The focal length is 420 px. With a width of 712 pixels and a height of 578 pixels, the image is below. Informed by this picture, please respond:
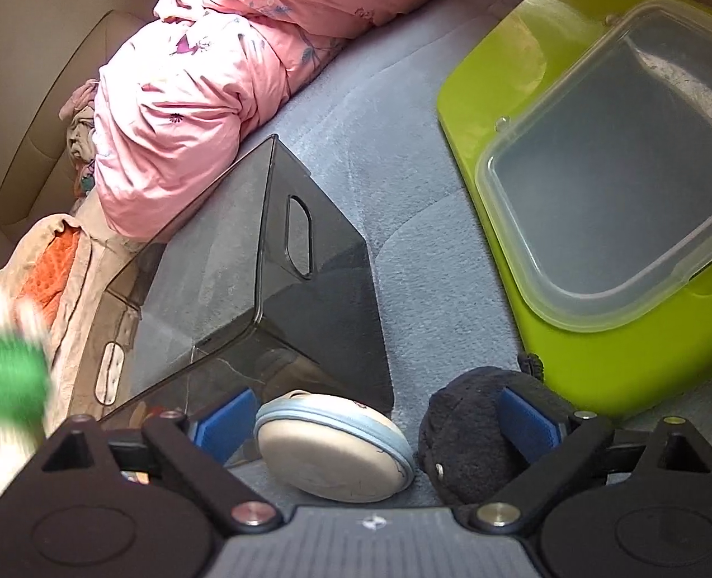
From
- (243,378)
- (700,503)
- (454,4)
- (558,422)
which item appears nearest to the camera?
(700,503)

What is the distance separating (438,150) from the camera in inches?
14.72

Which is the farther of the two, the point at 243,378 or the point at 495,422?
the point at 243,378

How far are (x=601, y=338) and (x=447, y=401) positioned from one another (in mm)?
80

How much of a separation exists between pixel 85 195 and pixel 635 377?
1.961 m

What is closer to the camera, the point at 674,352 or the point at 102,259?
the point at 674,352

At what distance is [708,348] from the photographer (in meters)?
0.120

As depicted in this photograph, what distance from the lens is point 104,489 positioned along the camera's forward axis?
55 mm

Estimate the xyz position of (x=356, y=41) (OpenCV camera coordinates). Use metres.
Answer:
(-0.005, -0.486, 0.720)

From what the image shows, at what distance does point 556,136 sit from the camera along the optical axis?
0.230 m

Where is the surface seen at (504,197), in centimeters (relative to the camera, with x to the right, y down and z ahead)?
(9.7, -6.0, 25.8)

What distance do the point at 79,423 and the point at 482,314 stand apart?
0.229 metres

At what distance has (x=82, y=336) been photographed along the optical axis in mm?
823

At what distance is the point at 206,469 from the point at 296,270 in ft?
0.636

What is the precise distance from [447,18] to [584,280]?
54.2cm

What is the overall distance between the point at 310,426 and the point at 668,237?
20.4cm

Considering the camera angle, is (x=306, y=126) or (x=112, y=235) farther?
(x=112, y=235)

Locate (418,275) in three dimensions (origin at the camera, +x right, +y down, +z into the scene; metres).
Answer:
(0.046, -0.010, 0.308)

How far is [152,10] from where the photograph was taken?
1403mm

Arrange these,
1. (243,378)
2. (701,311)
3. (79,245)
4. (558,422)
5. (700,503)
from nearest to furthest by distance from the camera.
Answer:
1. (700,503)
2. (558,422)
3. (701,311)
4. (243,378)
5. (79,245)

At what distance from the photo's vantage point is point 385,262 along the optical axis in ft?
1.124

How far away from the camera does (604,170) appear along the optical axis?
192 millimetres

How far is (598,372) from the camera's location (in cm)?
16.5
